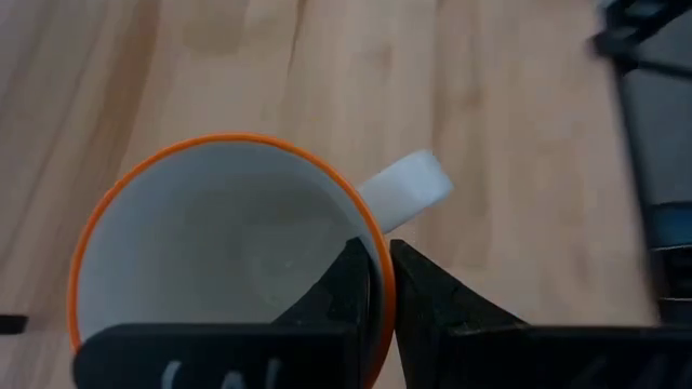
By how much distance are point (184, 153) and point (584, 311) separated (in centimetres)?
32.4

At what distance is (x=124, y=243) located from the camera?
0.11 m

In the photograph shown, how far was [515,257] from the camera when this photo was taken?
292mm

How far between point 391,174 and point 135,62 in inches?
10.74

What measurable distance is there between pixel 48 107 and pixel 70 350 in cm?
17.9

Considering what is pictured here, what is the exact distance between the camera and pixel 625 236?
0.32 m

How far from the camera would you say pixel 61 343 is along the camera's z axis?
220mm

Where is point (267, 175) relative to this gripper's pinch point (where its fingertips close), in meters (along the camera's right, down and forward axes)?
(-0.039, -0.027, 0.014)

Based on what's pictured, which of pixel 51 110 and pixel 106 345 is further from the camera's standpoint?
pixel 51 110

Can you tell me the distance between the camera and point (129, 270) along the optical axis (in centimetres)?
11.2

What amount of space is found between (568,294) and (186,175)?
0.31 m

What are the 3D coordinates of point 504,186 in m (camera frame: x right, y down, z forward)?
(0.139, -0.010, 0.311)

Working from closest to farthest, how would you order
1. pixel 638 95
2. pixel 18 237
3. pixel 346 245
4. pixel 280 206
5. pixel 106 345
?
pixel 106 345 → pixel 346 245 → pixel 280 206 → pixel 18 237 → pixel 638 95

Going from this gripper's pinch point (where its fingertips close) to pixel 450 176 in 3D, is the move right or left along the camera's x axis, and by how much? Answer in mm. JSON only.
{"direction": "right", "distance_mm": 78}

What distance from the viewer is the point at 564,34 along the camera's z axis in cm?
38.0

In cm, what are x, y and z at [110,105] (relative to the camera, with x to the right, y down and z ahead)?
(-18.6, -7.2, 27.1)

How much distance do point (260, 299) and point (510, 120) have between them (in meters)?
0.29

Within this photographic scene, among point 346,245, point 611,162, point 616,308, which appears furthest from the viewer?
point 611,162

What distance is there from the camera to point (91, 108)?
26.8cm

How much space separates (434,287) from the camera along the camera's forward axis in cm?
7.3

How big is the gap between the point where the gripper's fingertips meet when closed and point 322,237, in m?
0.04

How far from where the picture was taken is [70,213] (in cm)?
24.3

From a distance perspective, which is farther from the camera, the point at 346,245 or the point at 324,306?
the point at 346,245

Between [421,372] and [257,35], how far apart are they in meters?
0.32

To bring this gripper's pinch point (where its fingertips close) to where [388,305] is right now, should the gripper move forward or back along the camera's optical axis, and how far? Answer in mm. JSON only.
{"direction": "back", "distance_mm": 21}

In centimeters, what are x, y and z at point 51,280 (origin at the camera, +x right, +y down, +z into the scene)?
(-19.7, 5.5, 22.9)

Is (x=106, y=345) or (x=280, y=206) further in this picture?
(x=280, y=206)
